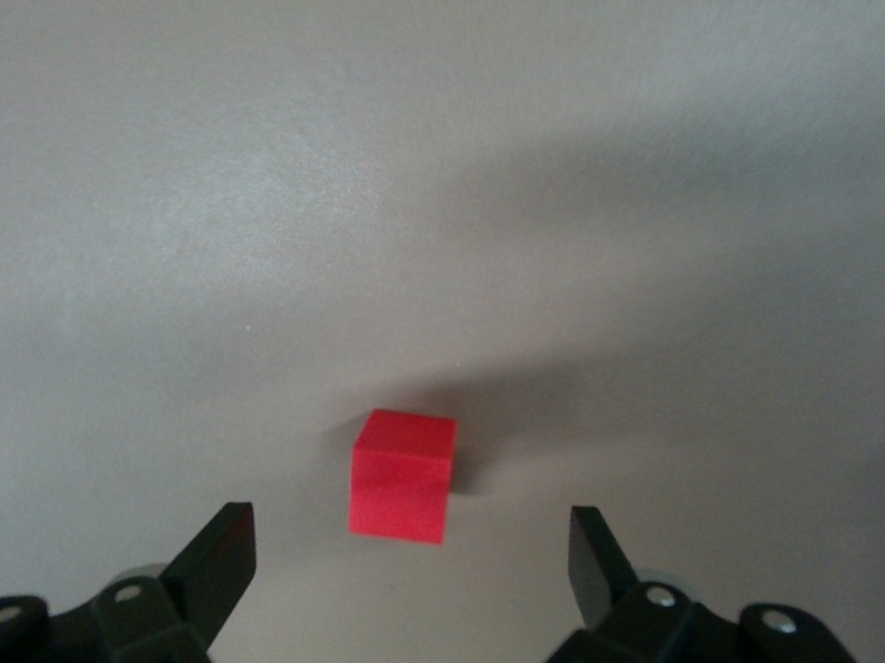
Q1. How broad is the red cube?
A1. Roughly 3.6 cm

Q2. Depth reading at the red cube?
A2. Roughly 19.5 cm

